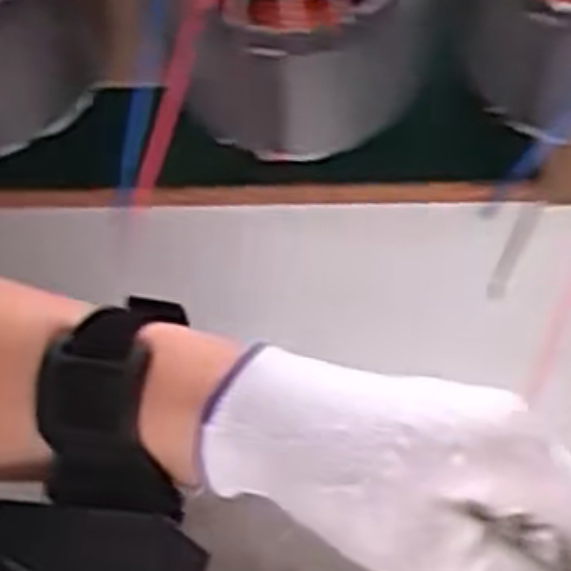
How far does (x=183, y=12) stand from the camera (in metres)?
0.71

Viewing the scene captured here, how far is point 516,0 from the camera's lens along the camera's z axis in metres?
0.59

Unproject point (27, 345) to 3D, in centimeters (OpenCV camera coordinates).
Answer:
(-8.2, 1.9, 37.9)

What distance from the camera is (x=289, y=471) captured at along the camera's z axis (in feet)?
1.13

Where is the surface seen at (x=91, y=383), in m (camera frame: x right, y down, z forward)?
(-0.059, 0.030, 0.365)

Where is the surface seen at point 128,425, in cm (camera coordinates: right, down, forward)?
(-4.8, 4.3, 36.6)

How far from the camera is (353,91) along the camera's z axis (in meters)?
0.68

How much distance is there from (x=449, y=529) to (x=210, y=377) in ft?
0.28

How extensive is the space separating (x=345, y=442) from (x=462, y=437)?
3.4cm

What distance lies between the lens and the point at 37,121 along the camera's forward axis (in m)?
0.71

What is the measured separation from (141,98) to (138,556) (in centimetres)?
42.6

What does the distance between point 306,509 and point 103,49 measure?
439 mm

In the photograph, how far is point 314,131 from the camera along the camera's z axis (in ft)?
2.25

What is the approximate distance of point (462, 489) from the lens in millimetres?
341

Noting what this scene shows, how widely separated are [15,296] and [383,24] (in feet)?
0.96

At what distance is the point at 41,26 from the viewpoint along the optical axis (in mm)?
689

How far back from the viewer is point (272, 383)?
35.8 centimetres
